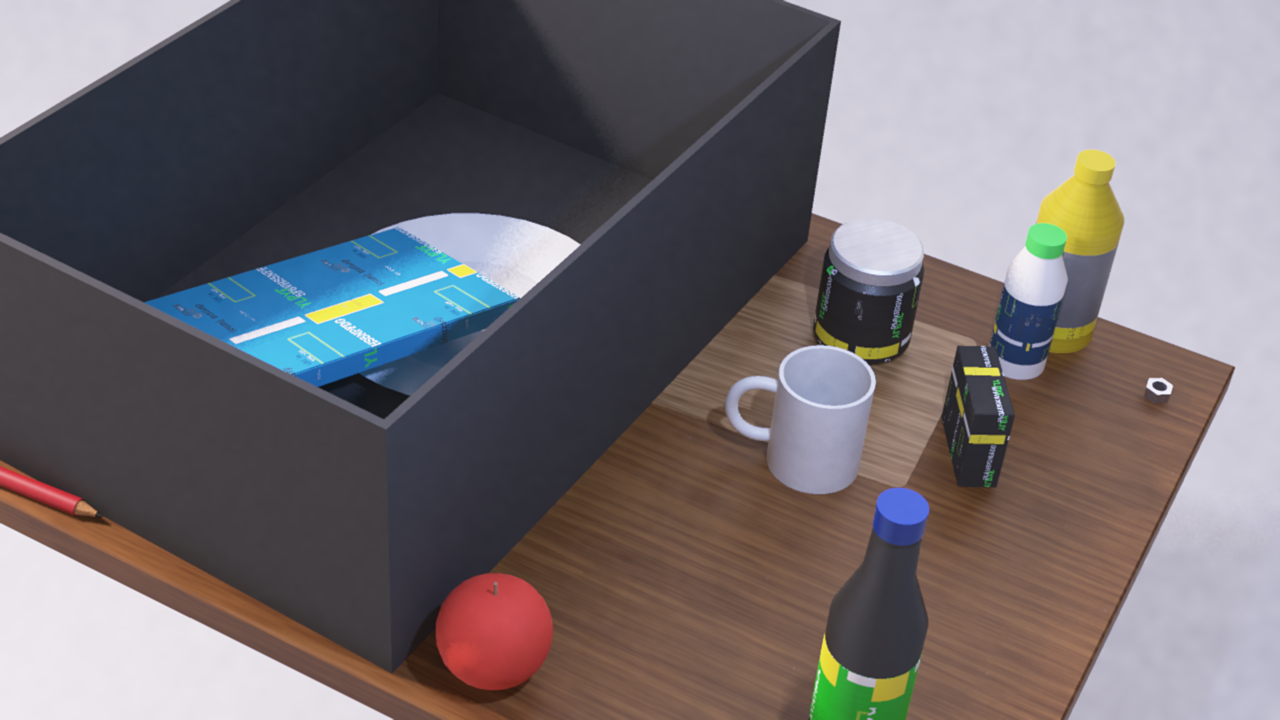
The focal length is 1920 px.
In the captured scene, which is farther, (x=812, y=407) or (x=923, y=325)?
(x=923, y=325)

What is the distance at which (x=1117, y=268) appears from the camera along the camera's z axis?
3.171 metres

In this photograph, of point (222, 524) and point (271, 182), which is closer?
point (222, 524)

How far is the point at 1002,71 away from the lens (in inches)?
142.83

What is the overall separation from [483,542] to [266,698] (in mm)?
1135

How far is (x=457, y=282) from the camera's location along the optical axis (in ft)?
4.972

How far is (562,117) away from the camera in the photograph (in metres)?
1.754

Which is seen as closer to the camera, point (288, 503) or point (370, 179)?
point (288, 503)

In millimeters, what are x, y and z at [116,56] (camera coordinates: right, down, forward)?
(-942, -546, 3460)

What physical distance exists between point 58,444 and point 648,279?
435mm

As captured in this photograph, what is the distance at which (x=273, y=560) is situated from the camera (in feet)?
4.212

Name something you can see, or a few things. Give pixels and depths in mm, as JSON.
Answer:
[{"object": "jar", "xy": [869, 289], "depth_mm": 1507}, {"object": "nut", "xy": [1158, 390], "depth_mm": 1560}]

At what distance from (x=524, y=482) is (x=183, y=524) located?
236 mm

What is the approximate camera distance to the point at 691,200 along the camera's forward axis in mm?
1416

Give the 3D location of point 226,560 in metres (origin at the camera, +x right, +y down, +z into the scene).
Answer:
(-0.283, 0.137, 1.316)

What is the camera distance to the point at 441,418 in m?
1.197

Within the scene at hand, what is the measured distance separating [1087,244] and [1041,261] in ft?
0.161

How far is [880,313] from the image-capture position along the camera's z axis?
1.518m
